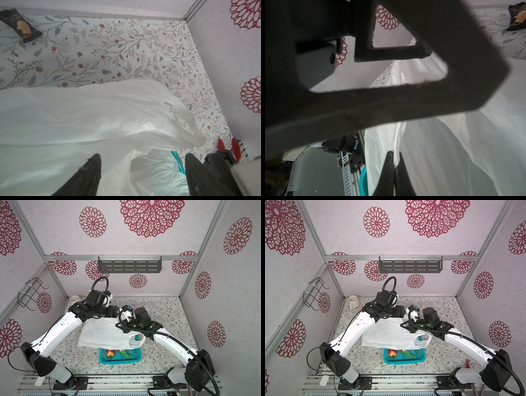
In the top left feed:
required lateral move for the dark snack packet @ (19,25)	left
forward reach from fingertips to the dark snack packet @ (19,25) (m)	0.273
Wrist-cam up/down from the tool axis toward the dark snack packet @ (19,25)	up
